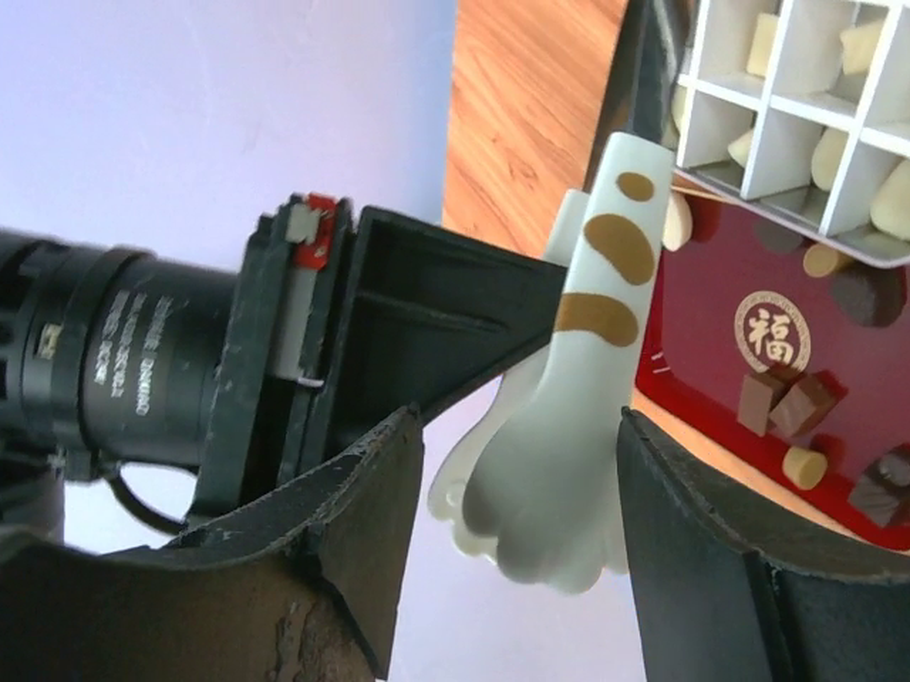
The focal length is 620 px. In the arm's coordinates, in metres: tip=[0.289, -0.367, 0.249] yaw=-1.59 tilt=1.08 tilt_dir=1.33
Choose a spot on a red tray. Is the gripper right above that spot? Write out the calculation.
Red tray: pixel (906, 368)
Where the gripper would land: (537, 412)
Gap right in the image: about -0.014 m, ignoring height (the point only appears right of the landing spot because of the viewpoint)
Gap up in the image: about -0.088 m, ignoring height (the point only appears above the landing spot because of the viewpoint)
Image right, in the arm's axes = (cos(yaw), sin(yaw)) = (cos(-1.59), sin(-1.59)) = (-0.019, -1.000)
Image up, in the arm's axes = (-sin(yaw), cos(yaw)) = (1.000, -0.019)
Move = gap right * image right + gap up * image up = -0.014 * (-0.019, -1.000) + (-0.088) * (1.000, -0.019) = (-0.088, 0.016) m
Goal = tip + move = (0.289, -0.367) + (-0.088, 0.016) = (0.201, -0.351) m
Distance to move = sqrt((-0.088)^2 + 0.016^2) = 0.089 m
Lined up (within 0.02 m)? 0.089 >= 0.02, so no
